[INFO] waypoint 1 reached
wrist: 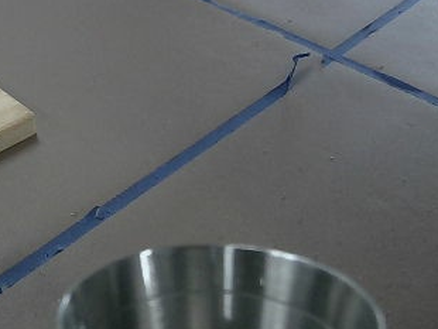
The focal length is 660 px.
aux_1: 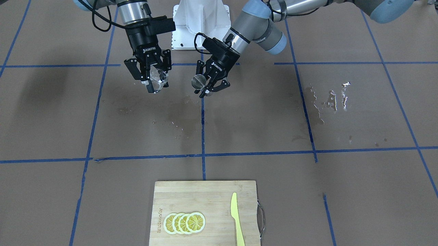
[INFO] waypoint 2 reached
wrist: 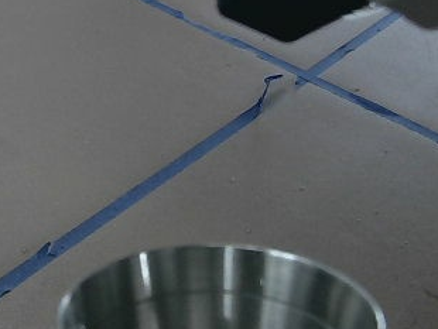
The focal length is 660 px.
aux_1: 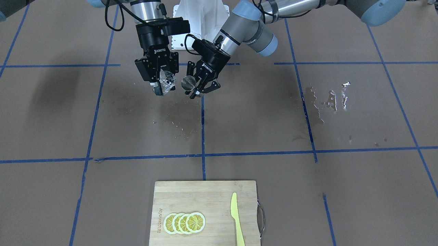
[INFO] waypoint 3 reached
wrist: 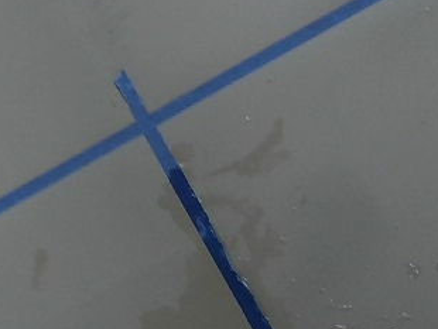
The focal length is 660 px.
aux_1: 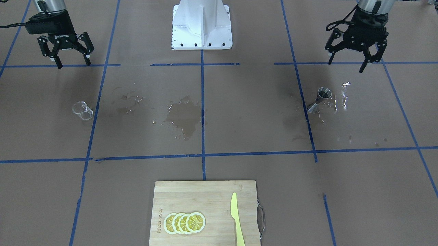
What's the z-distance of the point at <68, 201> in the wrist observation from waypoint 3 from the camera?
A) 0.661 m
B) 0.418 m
B)

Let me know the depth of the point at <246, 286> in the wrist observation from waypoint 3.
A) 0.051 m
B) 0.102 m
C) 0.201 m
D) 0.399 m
D)

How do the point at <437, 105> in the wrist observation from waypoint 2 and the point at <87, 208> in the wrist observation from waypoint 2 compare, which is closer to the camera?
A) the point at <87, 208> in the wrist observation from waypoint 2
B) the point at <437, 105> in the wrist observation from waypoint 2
A)

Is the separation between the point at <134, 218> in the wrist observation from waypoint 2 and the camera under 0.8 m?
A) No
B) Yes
B)

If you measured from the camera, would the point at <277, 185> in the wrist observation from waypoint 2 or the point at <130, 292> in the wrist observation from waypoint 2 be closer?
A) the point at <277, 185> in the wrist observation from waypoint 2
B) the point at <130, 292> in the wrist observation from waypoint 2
B)

